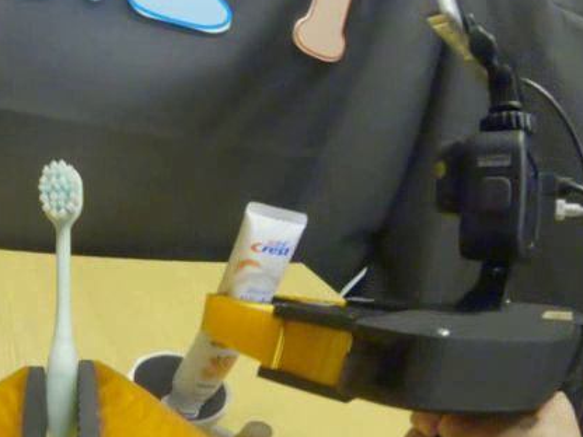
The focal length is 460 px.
Along the optical axis, the spot at pixel (x=121, y=224) is offset behind the spot at pixel (x=115, y=31) by 17 cm.
The spot at pixel (x=191, y=51) has a depth from the camera of 73 cm.
Comparing the spot at pixel (x=373, y=196) with the spot at pixel (x=269, y=17), the object at greater depth is the spot at pixel (x=373, y=196).
Straight-line distance, the spot at pixel (x=115, y=31) to the spot at pixel (x=121, y=224): 40 cm.
